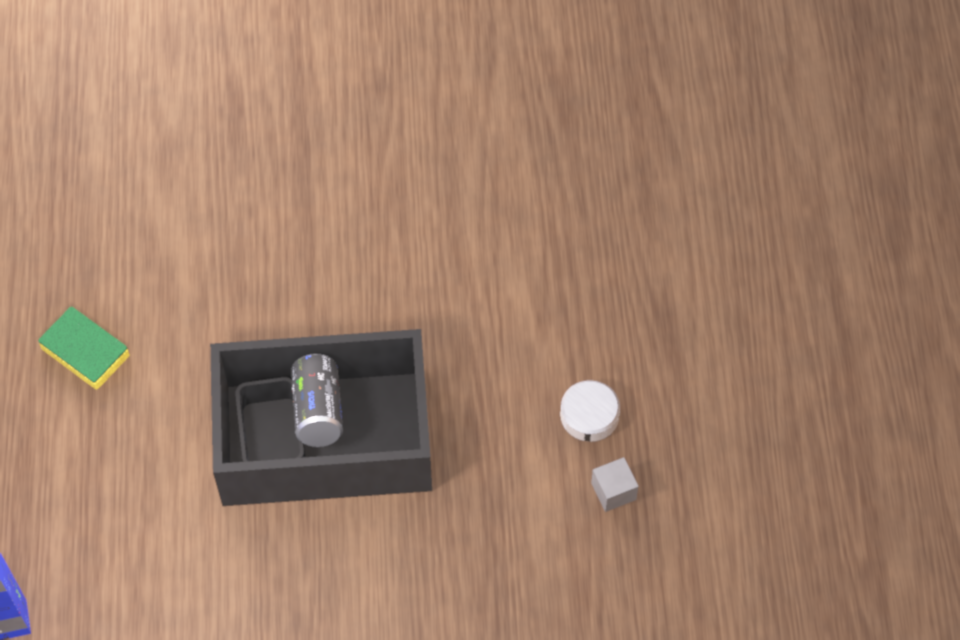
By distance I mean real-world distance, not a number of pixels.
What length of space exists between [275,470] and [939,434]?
3.147ft

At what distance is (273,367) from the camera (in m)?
3.086

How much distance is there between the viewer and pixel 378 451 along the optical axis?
10.114 ft

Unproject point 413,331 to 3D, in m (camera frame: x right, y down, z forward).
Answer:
(-0.095, 0.016, 3.041)

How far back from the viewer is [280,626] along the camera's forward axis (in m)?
2.963

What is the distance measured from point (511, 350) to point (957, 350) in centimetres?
65.9

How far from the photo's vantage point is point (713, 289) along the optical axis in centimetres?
320.7

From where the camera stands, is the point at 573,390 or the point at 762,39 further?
the point at 762,39

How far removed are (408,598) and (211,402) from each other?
0.388m

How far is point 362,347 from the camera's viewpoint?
305.2cm

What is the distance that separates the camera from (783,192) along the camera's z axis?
129.36 inches

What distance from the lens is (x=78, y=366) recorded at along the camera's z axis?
3.120m

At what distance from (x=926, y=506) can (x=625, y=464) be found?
435 mm

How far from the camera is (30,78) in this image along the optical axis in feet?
11.117

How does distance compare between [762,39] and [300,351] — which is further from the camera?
[762,39]

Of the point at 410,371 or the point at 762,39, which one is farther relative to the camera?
the point at 762,39

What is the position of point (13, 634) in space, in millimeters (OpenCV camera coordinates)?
(-643, 433, 2946)
